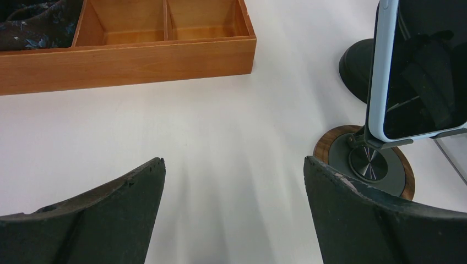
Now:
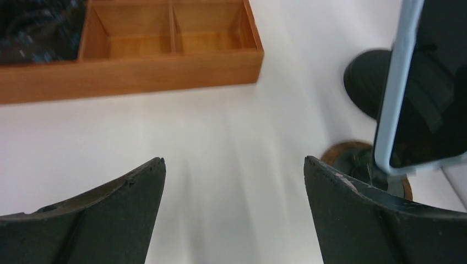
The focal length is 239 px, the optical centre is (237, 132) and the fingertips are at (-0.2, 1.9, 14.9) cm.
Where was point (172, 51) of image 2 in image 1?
[166, 39]
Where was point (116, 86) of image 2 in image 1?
[111, 74]
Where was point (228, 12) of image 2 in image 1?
[222, 6]
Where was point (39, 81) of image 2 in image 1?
[34, 69]
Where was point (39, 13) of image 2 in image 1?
[37, 6]
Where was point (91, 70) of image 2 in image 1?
[85, 56]
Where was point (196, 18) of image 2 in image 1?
[191, 12]
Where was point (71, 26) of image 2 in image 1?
[66, 15]
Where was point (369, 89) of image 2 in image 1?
[365, 76]
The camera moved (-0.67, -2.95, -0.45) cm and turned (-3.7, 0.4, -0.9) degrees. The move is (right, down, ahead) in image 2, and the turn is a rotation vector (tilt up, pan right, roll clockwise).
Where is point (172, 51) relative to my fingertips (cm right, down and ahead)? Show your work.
Same point in image 1: (166, 39)
Lens distortion: small
With the camera's turn undone = (166, 39) rotated by (3.7, -0.4, 0.9) degrees = (164, 19)
Parallax in y = 19 − 51 = -32 px
Pixels from centre = 19 − 132 = -113 px
Depth = (focal length × move down − pixels from centre × move ahead) / parallax = (239 × (-2.95) − (-113) × (-0.45)) / (-32) = (-705.05 − 50.85) / (-32) = -755.9 / (-32) = 23.6 cm
Right of the camera = (x − centre x) × depth / focal length = (172 − 237) × 23.6 / 239 = -6.4 cm
Down from the camera = (y − centre y) × depth / focal length = (51 − 132) × 23.6 / 239 = -8.0 cm
From the fingertips = (right, down, depth) − fingertips = (-6.4, -8.0, 23.6) − (-0.2, 1.9, 14.9) = (-6.2, -9.9, 8.7) cm
Between the fingers? no
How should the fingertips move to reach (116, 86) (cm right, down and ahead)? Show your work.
Same point in image 1: (111, 74)
Lens distortion: small
With the camera's turn undone = (111, 74) rotated by (3.7, -0.4, 0.9) degrees = (108, 55)
Parallax in y = 55 − 86 = -31 px
Pixels from centre = 55 − 132 = -77 px
Depth = (focal length × move down − pixels from centre × move ahead) / parallax = (239 × (-2.95) − (-77) × (-0.45)) / (-31) = (-705.05 − 34.65) / (-31) = -739.7 / (-31) = 23.9 cm
Right of the camera = (x − centre x) × depth / focal length = (116 − 237) × 23.9 / 239 = -12.1 cm
Down from the camera = (y − centre y) × depth / focal length = (86 − 132) × 23.9 / 239 = -4.6 cm
From the fingertips = (right, down, depth) − fingertips = (-12.1, -4.6, 23.9) − (-0.2, 1.9, 14.9) = (-11.9, -6.5, 9.0) cm
Between the fingers? no
